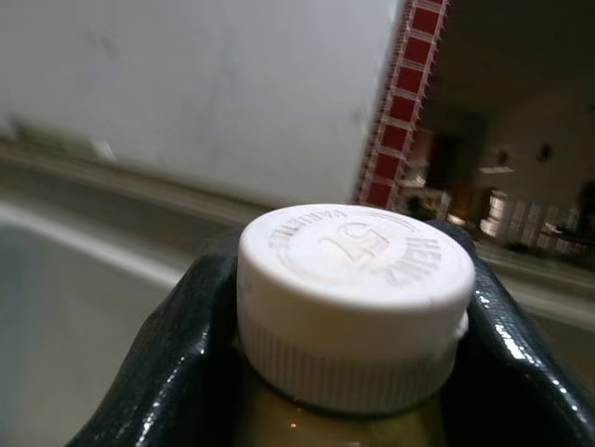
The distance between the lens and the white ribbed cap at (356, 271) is 0.060 meters.
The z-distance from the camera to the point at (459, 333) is 0.061 meters.
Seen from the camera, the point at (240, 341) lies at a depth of 0.064 meters.
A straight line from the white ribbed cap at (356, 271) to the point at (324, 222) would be 0.014 meters long.
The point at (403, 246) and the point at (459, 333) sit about 0.017 meters from each other.
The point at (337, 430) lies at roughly 0.058 meters from the camera.
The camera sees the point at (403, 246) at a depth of 0.066 meters.
